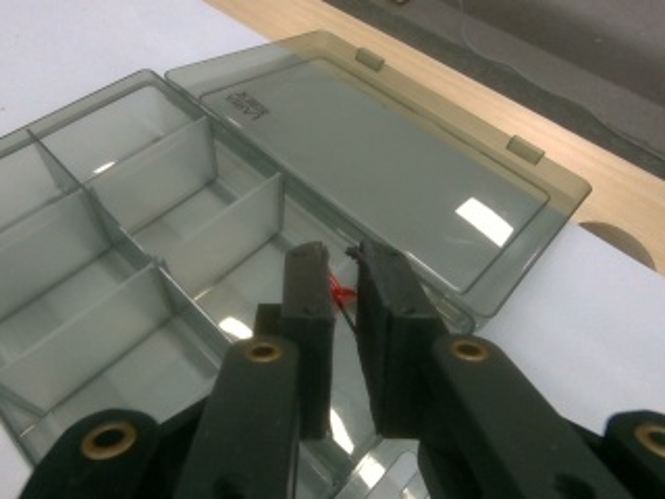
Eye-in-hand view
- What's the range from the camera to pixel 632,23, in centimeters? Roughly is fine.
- Maybe 173 centimeters.
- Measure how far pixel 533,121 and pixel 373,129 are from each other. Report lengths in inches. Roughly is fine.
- I'd say 5 inches.
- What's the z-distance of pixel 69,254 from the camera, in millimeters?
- Maybe 189 millimeters.
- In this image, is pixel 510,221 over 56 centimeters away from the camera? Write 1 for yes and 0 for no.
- 0
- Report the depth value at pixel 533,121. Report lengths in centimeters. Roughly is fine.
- Maybe 33 centimeters.
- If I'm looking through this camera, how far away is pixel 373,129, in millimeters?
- The camera is 270 millimeters from pixel 373,129.
